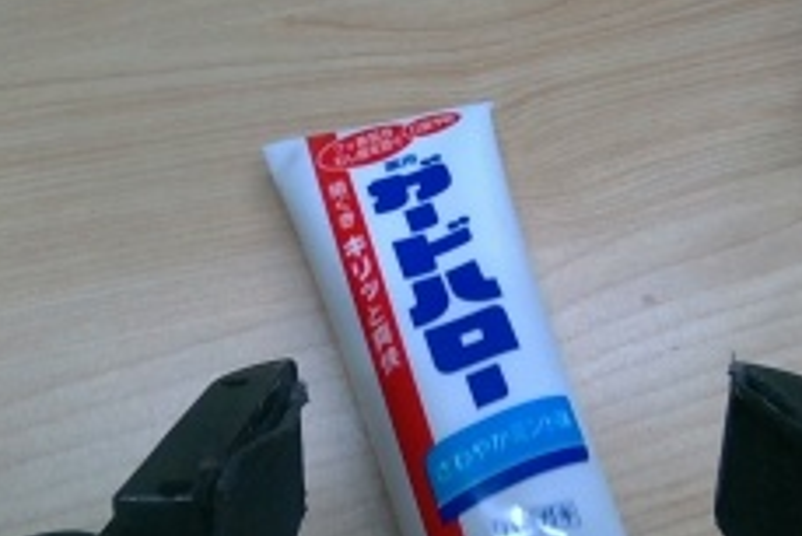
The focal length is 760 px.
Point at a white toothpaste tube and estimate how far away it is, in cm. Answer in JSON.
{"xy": [393, 187], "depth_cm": 17.7}
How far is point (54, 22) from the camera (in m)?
0.219
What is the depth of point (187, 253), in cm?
19.1
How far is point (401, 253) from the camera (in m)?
0.164
